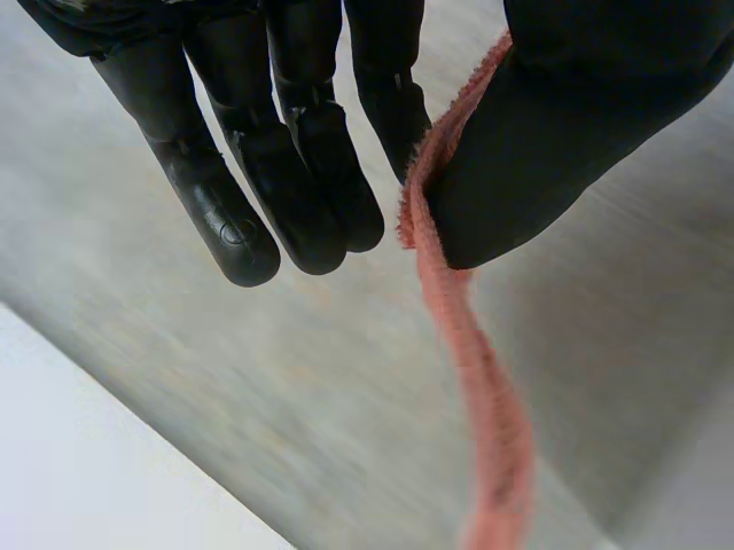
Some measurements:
Is point (254, 393) less than 50 inches from the camera?
Options: Yes | No
-> Yes
How far back from the lens is point (578, 240)?
Options: 5.5 inches | 10.8 inches | 2.8 inches | 21.3 inches
-> 21.3 inches
How far is point (547, 461) from me, looking through this camera?
Options: 13.6 inches | 30.9 inches | 9.0 inches | 20.5 inches
-> 20.5 inches
Checking: how far is point (438, 102) from my camera right now?
Options: 38.1 inches | 63.4 inches | 22.9 inches | 105.6 inches
-> 22.9 inches
What depth would a depth sensor at the camera report for point (52, 518)?
Options: 22.8 inches | 34.5 inches | 15.1 inches | 10.0 inches
-> 22.8 inches
Tell me how far into the scene point (548, 399) sits, measured from the camera.
Options: 62.0 inches | 12.0 inches | 35.8 inches | 20.7 inches
-> 20.7 inches
